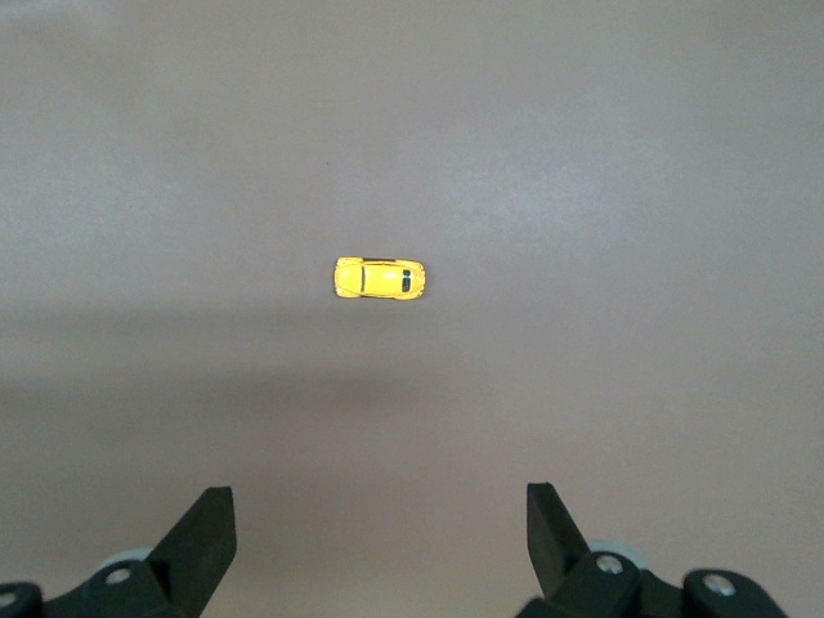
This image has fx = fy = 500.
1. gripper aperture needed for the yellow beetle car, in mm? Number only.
44
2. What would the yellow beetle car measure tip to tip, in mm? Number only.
105
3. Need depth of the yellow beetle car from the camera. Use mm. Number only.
563
